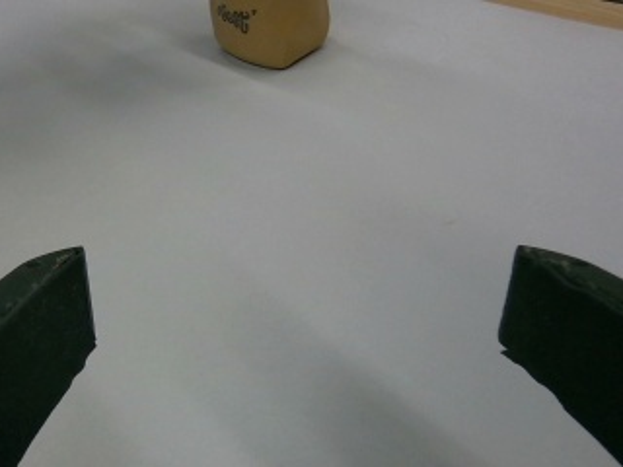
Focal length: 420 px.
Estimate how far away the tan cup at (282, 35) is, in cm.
29.1
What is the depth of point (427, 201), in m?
0.196
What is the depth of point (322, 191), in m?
0.206
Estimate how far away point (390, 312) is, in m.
0.160
